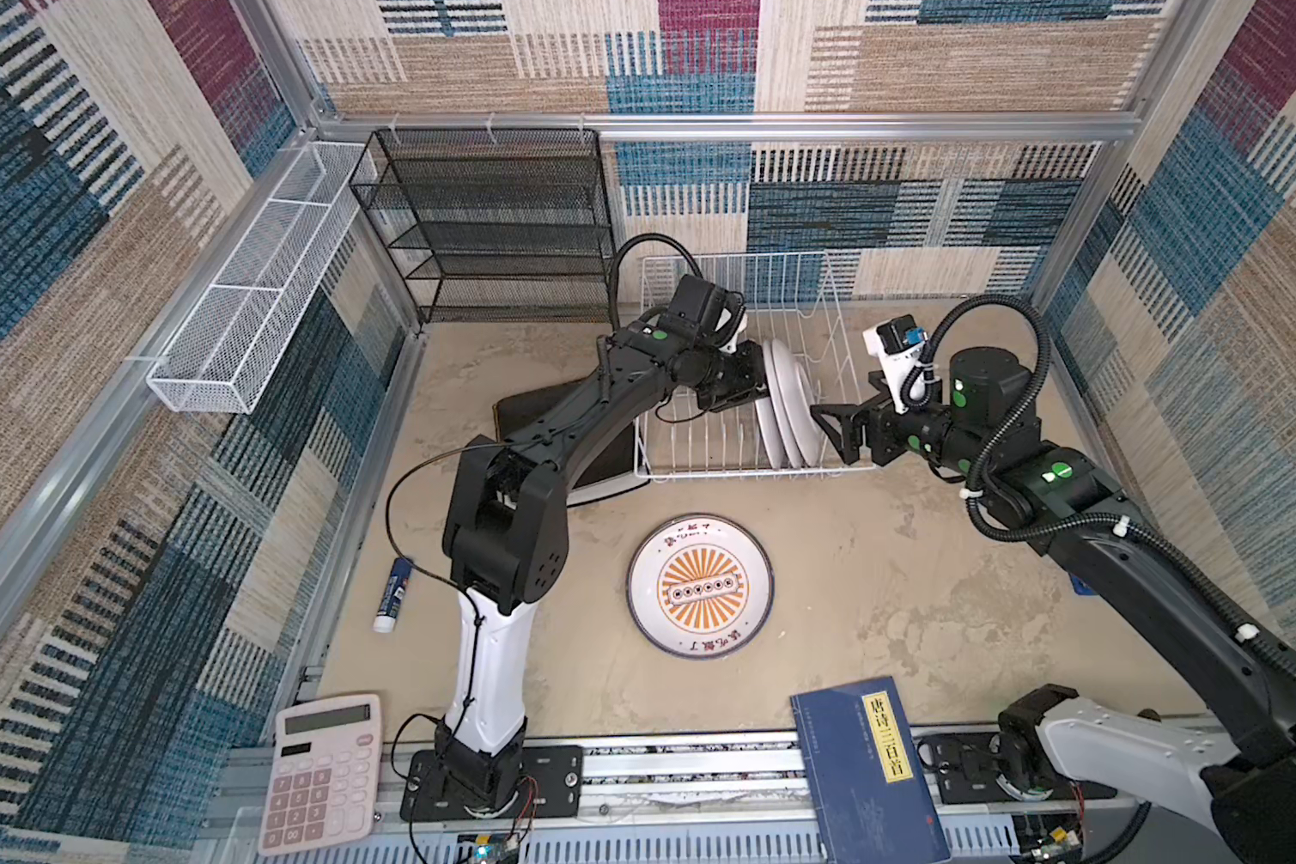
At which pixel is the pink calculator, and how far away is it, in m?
(322, 775), 0.739 m
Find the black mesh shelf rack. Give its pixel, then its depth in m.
(459, 213), 1.097 m
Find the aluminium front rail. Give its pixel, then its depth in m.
(732, 800), 0.739 m
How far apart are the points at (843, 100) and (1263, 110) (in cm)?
49.7
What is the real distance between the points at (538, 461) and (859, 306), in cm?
85.7
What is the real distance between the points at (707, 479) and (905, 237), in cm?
56.6
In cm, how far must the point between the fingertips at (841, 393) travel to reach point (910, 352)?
13.5
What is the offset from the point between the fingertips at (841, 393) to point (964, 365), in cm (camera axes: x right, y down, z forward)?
7.0, -3.1, -18.1
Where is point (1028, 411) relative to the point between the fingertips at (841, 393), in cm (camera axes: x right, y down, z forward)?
11.7, 0.8, -20.0
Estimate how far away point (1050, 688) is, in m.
0.695
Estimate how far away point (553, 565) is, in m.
0.571
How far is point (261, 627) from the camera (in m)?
0.836
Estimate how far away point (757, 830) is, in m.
0.723
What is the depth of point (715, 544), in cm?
91.5
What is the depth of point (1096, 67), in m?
0.923
